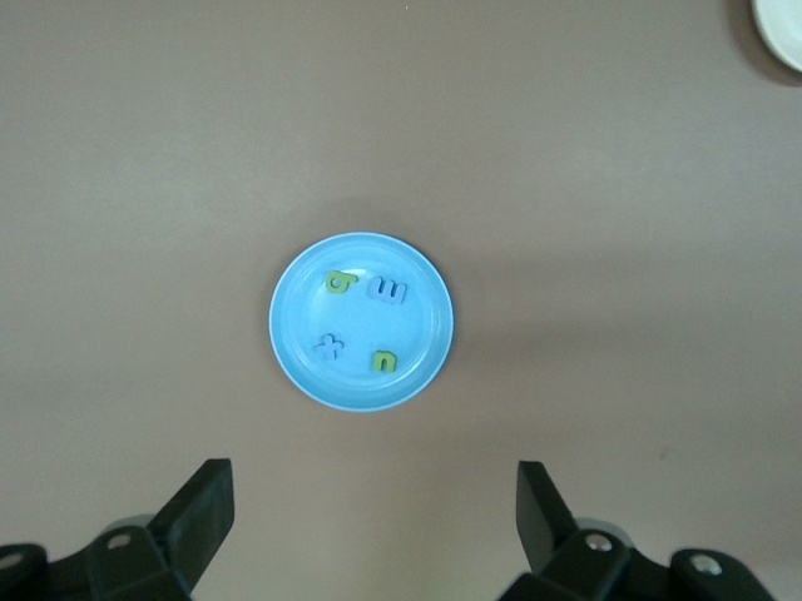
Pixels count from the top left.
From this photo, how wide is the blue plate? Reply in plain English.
My estimate is 7.8 in.
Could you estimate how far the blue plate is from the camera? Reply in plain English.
It's roughly 21.6 in from the lens.
